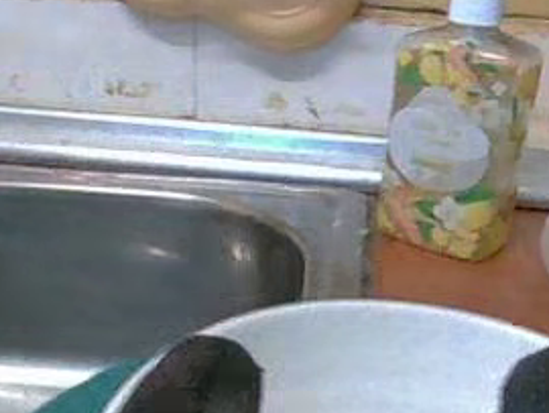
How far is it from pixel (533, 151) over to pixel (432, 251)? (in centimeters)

14.7cm.

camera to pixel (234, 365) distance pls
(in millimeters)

93mm.

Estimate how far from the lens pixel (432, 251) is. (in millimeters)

480mm.

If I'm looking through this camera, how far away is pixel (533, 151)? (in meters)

0.575m.

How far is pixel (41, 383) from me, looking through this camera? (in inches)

22.5in.

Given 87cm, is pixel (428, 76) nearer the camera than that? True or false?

True.

